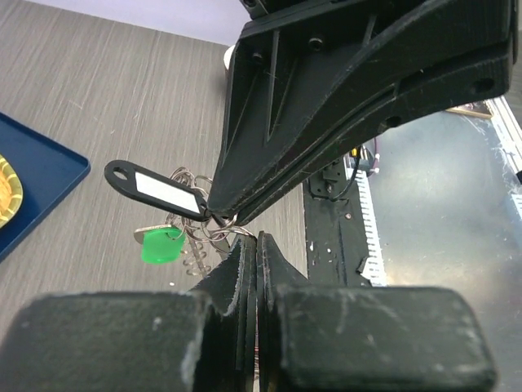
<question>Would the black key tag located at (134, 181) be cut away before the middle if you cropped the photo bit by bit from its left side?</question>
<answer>yes</answer>
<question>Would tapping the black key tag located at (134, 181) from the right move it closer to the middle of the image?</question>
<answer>no</answer>
